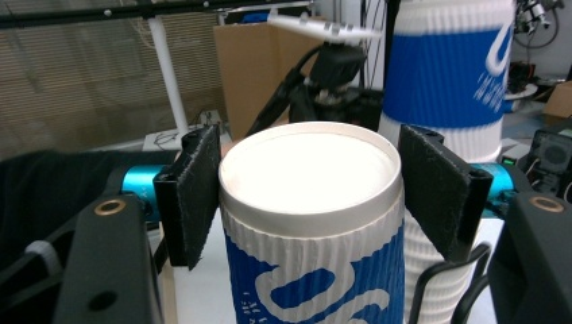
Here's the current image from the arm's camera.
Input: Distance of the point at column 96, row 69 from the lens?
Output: It's about 206.6 cm away.
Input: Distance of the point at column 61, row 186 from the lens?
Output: It's about 29.0 cm away.
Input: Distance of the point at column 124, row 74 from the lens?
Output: It's about 214.5 cm away.
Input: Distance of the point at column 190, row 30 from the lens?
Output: It's about 210.9 cm away.
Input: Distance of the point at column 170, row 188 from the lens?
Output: It's about 7.2 cm away.
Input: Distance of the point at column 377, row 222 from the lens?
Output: It's about 8.1 cm away.
